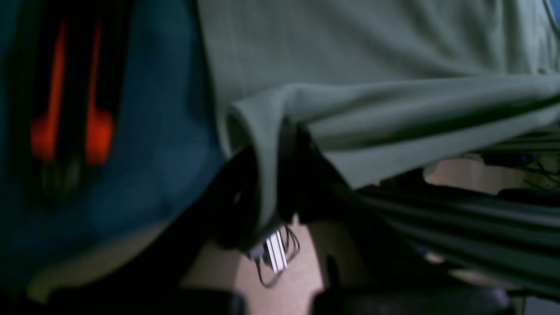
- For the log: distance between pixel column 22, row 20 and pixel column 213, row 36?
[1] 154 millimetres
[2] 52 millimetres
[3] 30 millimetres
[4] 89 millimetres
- 4
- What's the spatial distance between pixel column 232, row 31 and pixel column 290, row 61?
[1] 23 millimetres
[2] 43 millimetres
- 2
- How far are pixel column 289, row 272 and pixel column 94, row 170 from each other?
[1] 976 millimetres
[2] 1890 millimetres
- 1
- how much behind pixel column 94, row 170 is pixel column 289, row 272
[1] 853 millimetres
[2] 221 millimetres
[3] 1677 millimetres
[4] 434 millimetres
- 1
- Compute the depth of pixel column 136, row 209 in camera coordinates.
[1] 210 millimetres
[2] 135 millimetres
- 2
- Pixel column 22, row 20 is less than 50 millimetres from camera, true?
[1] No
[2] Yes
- 1
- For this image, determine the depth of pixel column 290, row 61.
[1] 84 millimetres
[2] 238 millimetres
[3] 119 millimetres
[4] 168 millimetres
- 4
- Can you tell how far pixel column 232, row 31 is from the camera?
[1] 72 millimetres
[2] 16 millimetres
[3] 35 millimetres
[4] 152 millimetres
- 4
